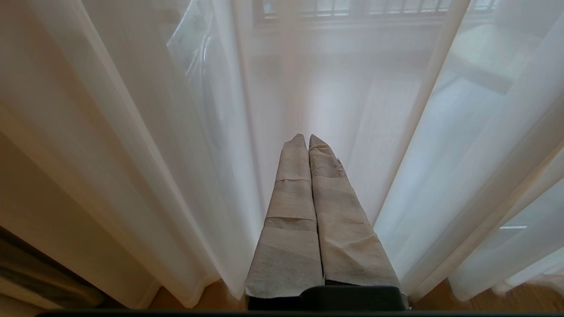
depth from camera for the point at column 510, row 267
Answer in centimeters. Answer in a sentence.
In this image, the depth of the point at column 510, row 267 is roughly 84.7cm.

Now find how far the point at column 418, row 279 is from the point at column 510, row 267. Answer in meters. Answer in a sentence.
The distance separating the point at column 510, row 267 and the point at column 418, row 279 is roughly 0.257m.

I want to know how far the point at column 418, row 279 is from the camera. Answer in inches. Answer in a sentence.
The camera is separated from the point at column 418, row 279 by 36.2in.

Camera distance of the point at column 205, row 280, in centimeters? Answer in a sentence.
In this image, the depth of the point at column 205, row 280 is roughly 107.2cm.

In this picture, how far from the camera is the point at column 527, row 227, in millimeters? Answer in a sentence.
The distance between the lens and the point at column 527, row 227 is 750mm.

